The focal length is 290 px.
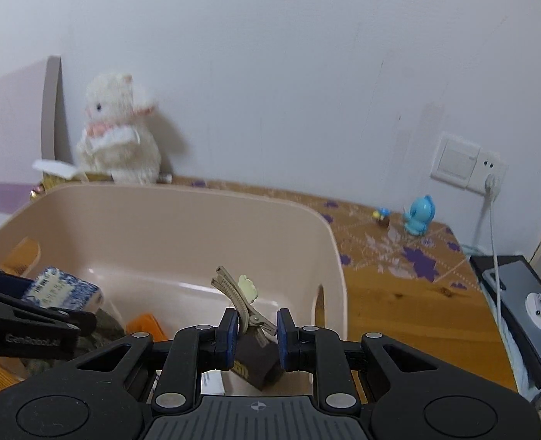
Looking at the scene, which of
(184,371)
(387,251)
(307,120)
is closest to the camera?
(184,371)

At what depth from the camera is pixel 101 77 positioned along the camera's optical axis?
15.18 inches

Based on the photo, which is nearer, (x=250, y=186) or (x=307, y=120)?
(x=307, y=120)

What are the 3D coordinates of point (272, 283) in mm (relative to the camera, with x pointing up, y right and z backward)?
(-66, 2, -293)

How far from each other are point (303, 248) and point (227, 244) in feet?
0.248

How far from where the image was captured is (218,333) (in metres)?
0.098

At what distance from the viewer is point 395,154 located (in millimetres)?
482

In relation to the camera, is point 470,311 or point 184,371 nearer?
point 184,371

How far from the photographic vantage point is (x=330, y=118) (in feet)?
1.547

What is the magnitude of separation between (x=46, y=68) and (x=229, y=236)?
577 mm

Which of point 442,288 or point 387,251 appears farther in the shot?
point 387,251

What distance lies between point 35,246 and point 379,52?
0.550 m

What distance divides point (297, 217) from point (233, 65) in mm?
339

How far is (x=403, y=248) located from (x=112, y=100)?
52.9cm

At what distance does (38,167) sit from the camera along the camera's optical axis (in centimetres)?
35.2

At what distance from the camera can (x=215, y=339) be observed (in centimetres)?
9.5

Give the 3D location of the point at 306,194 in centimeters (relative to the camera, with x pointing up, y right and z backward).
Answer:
(4.9, 6.7, -54.6)

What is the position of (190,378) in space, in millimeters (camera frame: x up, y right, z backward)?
(-39, -20, -62)

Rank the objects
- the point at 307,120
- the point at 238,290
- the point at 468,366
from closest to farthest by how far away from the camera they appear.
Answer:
the point at 238,290 < the point at 468,366 < the point at 307,120

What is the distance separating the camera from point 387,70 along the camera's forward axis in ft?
1.341

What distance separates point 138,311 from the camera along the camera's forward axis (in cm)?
27.2

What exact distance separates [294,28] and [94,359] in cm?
49.6

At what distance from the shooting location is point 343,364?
71 millimetres
